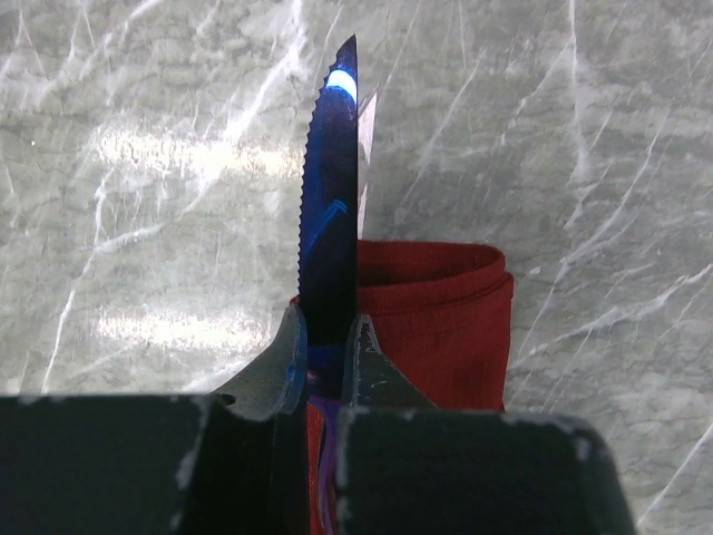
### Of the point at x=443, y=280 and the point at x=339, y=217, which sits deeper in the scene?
point at x=443, y=280

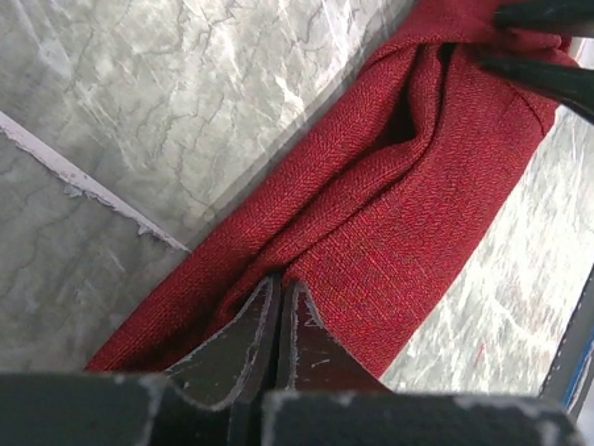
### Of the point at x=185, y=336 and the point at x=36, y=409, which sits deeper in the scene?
point at x=185, y=336

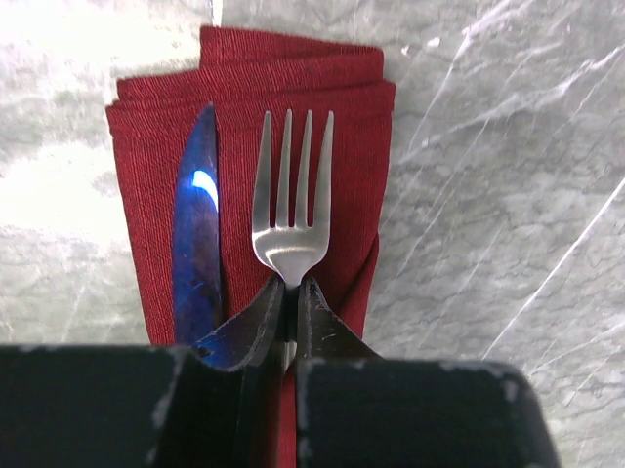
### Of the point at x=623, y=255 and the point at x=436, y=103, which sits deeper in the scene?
point at x=623, y=255

